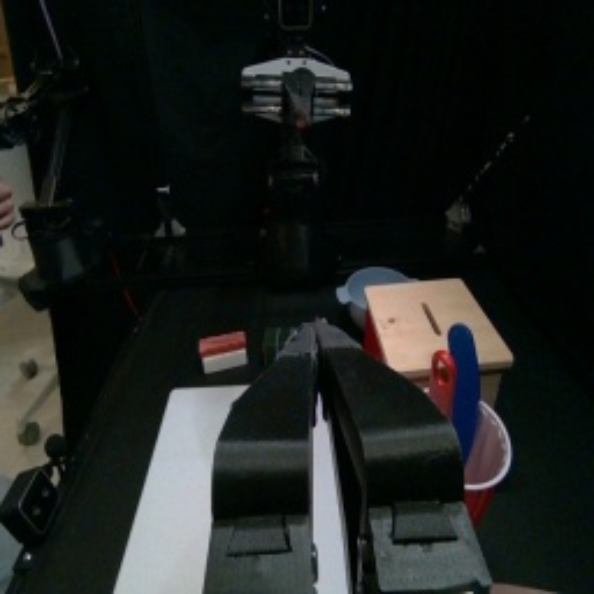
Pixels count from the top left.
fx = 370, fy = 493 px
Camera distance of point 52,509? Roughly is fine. 416 mm.
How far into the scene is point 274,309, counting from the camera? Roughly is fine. 738 mm.
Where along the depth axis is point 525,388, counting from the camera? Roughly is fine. 553 mm.
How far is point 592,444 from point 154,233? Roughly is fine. 949 mm.
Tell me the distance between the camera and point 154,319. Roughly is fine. 736 mm.
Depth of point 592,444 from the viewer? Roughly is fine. 475 mm.
